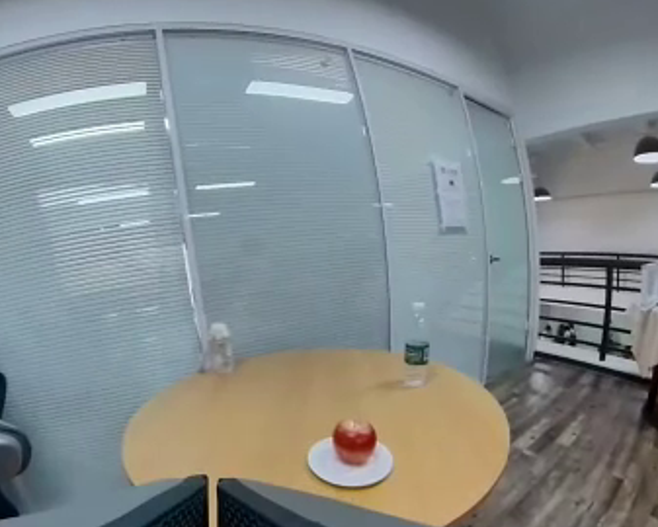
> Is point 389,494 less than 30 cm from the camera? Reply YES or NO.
NO.
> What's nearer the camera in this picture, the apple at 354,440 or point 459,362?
apple at 354,440
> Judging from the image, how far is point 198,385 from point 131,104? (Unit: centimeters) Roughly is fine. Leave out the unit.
123
